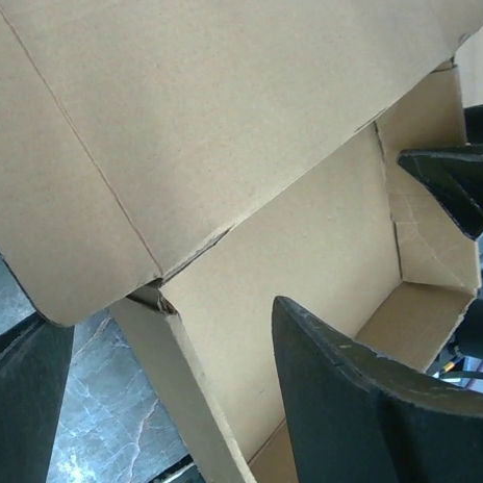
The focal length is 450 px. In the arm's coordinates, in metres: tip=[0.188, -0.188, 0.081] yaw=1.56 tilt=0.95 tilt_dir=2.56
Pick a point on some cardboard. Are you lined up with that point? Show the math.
Cardboard: pixel (125, 119)
Spot straight below the gripper: (140, 297)
Error right in the image: about -0.007 m
Error up in the image: about 0.063 m
Image right, in the arm's axes = (cos(yaw), sin(yaw)) = (cos(1.56), sin(1.56)) = (0.011, 1.000)
Image up, in the arm's axes = (-sin(yaw), cos(yaw)) = (-1.000, 0.011)
Move = error right * image right + error up * image up = -0.007 * (0.011, 1.000) + 0.063 * (-1.000, 0.011) = (-0.063, -0.006) m
Goal = tip + move = (0.188, -0.188) + (-0.063, -0.006) = (0.125, -0.194) m
Distance to move = sqrt((-0.063)^2 + (-0.006)^2) = 0.063 m
Lined up (within 0.02 m)? 0.063 >= 0.02, so no
